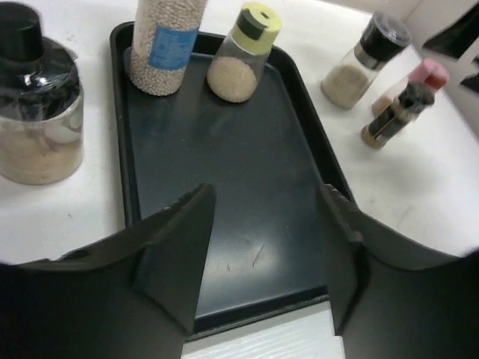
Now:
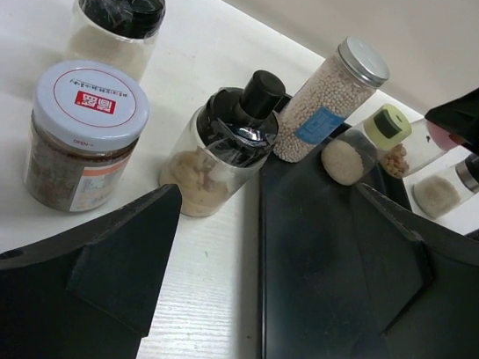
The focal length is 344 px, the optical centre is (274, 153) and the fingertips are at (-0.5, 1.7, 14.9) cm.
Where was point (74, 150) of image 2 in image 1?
out of view
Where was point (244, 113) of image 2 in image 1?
[8, 60]
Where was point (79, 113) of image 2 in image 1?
out of view
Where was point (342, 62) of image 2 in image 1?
out of view
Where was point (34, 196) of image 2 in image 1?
out of view
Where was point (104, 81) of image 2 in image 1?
out of view
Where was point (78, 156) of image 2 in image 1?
out of view
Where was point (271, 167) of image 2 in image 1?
[137, 108]
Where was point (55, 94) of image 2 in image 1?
out of view
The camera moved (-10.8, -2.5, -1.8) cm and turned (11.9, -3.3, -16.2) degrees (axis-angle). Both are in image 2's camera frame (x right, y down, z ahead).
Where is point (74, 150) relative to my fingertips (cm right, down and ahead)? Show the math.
Match in image 1: out of view, so can't triangulate
Depth ≈ 19.0 cm
Right of the camera ≈ -11.2 cm
Down from the camera ≈ -0.2 cm
Offset = (right, down, depth) - fingertips = (-11.2, -0.2, 19.0) - (-0.5, 1.7, 14.9) = (-10.7, -1.9, 4.1) cm
Would closing now pinch that exact spot? no
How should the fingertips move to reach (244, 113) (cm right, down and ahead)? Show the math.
Match in image 1: (8, 60)
Lens distortion: small
Corrected for the turn = (8, 60) rotated by (-11.9, 3.3, 16.2) degrees = (74, 74)
Parallax in x = 74 - 244 = -170 px
Pixels from centre = 74 - 274 = -200 px
Depth = (focal length × move right - pixels from centre × move ahead) / parallax = (344 × (-10.8) - (-200) × (-1.8)) / (-170) = (-3715.2 - 360) / (-170) = -4075.2 / (-170) = 24.0 cm
Right of the camera = (x - centre x) × depth / focal length = (244 - 274) × 24.0 / 344 = -2.1 cm
Down from the camera = (y - centre y) × depth / focal length = (113 - 153) × 24.0 / 344 = -2.8 cm
Offset = (right, down, depth) - fingertips = (-2.1, -2.8, 24.0) - (-0.5, 1.7, 14.9) = (-1.6, -4.5, 9.1) cm
Would closing now pinch that exact spot? no
